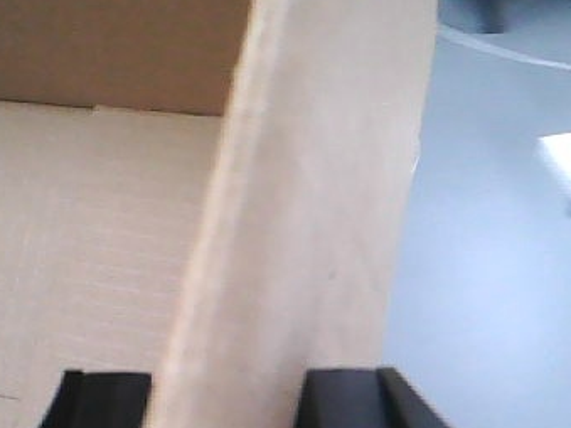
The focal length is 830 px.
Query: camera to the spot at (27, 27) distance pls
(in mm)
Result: around 300 mm
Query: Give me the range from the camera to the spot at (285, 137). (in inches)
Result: around 3.8 in
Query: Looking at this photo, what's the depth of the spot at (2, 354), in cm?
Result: around 33.5 cm
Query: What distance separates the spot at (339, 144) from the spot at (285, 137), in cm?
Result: around 3.5 cm
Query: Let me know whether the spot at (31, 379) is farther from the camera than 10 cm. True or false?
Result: true
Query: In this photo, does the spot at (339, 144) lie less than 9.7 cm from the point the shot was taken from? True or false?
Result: false
